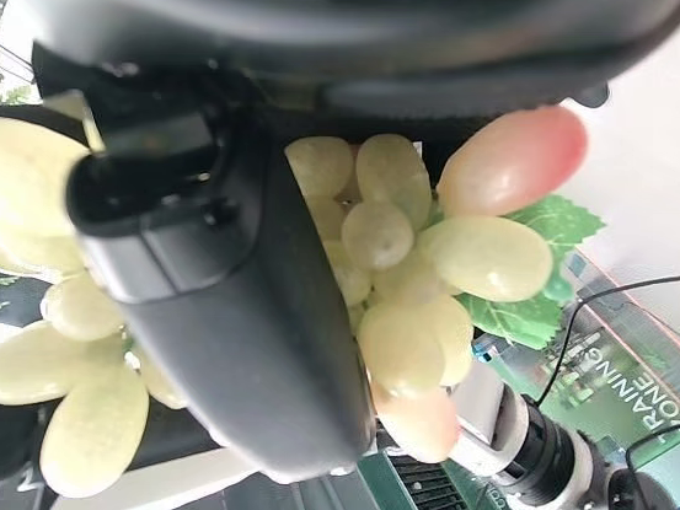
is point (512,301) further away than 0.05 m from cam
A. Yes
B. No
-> A
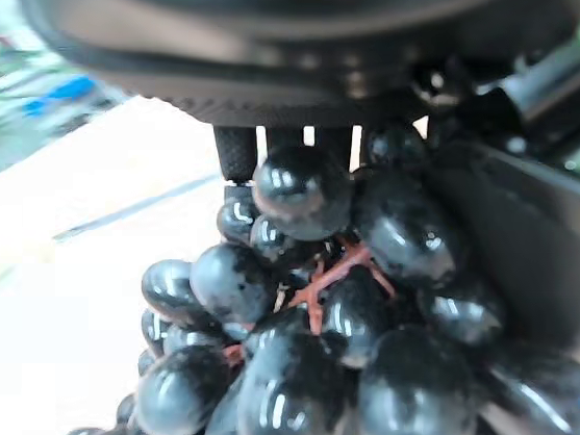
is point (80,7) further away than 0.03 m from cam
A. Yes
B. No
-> A
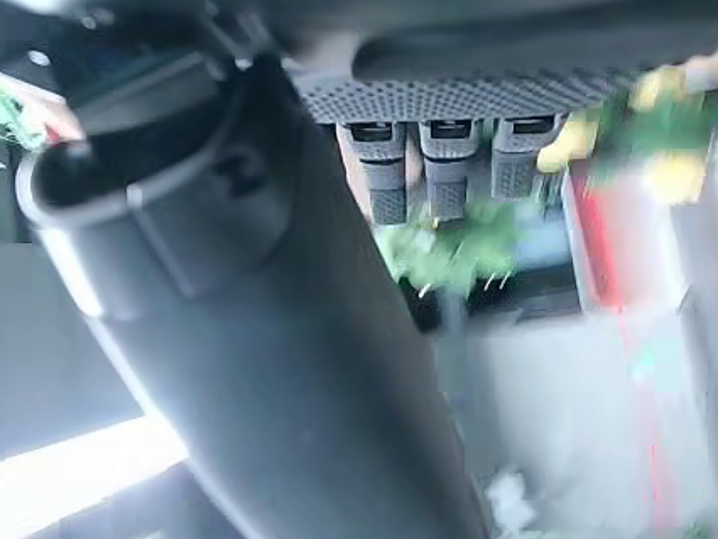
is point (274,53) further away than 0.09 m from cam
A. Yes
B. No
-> B
